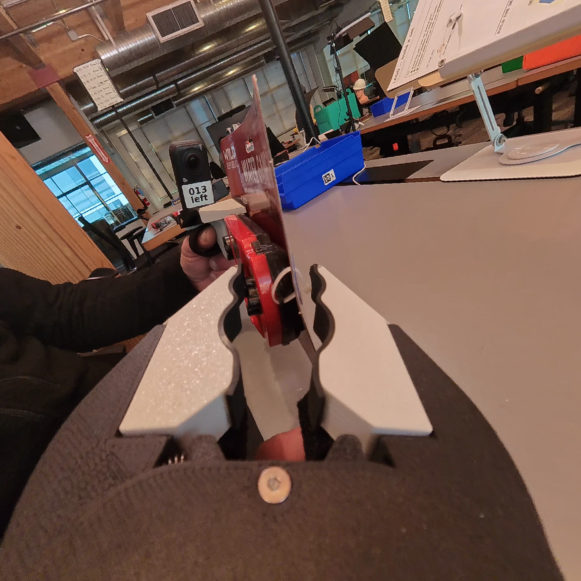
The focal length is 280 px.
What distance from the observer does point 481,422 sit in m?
0.066

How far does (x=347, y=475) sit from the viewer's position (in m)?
0.051

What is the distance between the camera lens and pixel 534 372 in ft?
0.657

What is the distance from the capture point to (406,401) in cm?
7.0

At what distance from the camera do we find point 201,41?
4.848 meters

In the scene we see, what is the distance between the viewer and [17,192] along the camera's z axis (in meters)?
0.664

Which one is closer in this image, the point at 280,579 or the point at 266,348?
the point at 280,579

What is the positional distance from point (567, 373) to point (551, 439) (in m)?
0.051

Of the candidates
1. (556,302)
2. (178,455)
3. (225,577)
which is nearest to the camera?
(225,577)

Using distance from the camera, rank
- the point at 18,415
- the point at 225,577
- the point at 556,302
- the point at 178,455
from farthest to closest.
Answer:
the point at 18,415 > the point at 556,302 > the point at 178,455 > the point at 225,577

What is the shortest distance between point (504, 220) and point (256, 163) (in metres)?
0.343

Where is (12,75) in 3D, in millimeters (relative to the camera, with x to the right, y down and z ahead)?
(-3907, -3012, 3706)

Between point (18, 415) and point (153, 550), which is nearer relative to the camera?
point (153, 550)

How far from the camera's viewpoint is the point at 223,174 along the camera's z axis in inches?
151.77

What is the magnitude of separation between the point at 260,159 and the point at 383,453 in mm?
151

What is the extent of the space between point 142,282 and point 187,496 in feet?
1.421

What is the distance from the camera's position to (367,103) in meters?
4.615

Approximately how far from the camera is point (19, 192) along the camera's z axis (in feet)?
2.183

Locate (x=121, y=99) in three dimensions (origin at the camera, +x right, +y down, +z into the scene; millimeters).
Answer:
(-1515, -1698, 2403)

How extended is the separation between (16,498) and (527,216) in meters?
0.621

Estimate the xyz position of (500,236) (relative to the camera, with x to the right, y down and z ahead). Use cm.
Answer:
(24.3, -6.3, 33.6)

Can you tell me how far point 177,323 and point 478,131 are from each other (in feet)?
13.679
